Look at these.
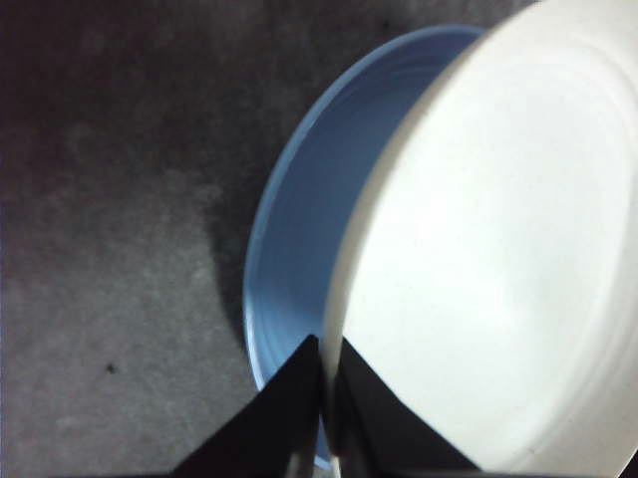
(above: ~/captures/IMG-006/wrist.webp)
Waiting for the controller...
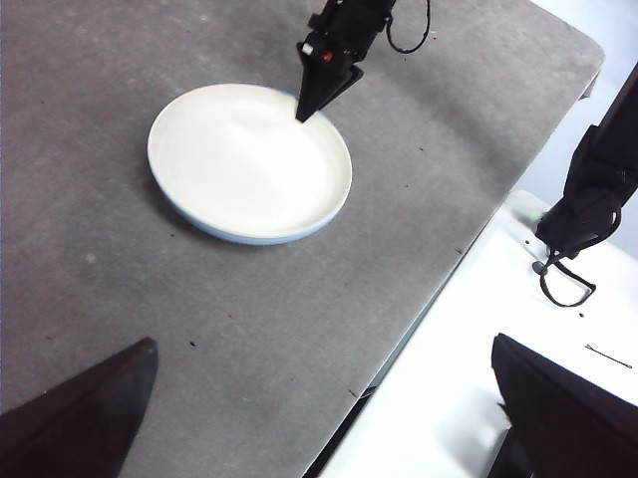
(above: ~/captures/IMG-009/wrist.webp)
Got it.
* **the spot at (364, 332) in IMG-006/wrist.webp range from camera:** 5.3 inches.
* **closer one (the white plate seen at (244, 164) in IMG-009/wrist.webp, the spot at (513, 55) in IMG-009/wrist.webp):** The white plate seen at (244, 164) in IMG-009/wrist.webp.
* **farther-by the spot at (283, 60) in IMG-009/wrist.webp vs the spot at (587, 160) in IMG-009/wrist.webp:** 7.0 inches.
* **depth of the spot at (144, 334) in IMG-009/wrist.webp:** 16.5 inches.
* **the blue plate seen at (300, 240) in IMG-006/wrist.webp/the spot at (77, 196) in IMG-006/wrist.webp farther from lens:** The blue plate seen at (300, 240) in IMG-006/wrist.webp.
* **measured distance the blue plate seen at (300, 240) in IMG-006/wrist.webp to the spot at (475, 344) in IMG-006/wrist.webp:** 3.0 inches.
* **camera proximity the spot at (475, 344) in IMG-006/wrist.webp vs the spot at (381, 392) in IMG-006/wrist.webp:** The spot at (381, 392) in IMG-006/wrist.webp.
